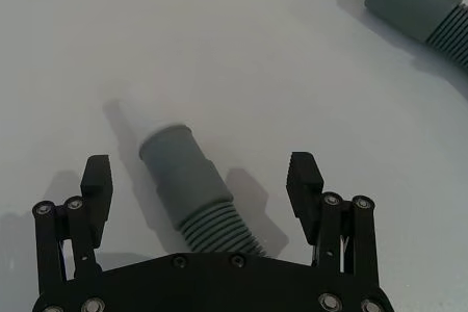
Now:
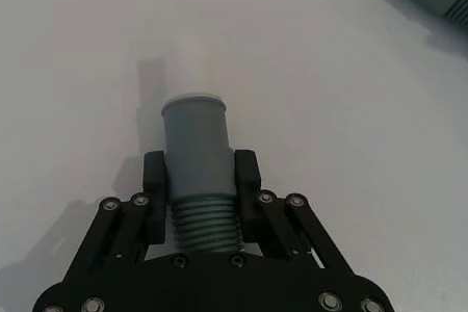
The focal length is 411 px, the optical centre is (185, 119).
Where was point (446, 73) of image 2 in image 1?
[430, 95]
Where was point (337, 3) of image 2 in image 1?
[327, 34]
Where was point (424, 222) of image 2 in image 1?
[417, 233]
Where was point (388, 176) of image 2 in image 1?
[381, 191]
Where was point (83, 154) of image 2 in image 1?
hidden
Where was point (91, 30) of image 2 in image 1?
[102, 66]
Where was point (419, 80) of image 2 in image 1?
[406, 102]
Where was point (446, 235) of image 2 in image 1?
[438, 244]
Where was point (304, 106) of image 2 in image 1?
[301, 130]
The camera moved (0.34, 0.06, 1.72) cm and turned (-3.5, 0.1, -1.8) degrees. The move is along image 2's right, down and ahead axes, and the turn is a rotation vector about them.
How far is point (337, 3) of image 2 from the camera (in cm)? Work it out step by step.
Same point in image 1: (327, 34)
Lens distortion: small
Without the rotation = (327, 34) rotated by (3.5, -0.1, 1.8) degrees = (331, 12)
Shift in y = 12 - 3 = 9 px, too small to triangulate
Depth by eye ≈ 22.2 cm
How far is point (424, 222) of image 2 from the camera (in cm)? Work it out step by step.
Same point in image 1: (417, 233)
Lens distortion: small
Without the rotation = (417, 233) rotated by (3.5, -0.1, 1.8) degrees = (409, 213)
Shift in x = 409 - 424 = -15 px
Pixels from centre = 409 - 185 = 224 px
Depth = (focal length · move right - pixels from centre · move ahead) / shift = (411 · 0.34 - 224 · 1.72) / (-15) = (139.74 - 385.28) / (-15) = -245.54 / (-15) = 16.4 cm
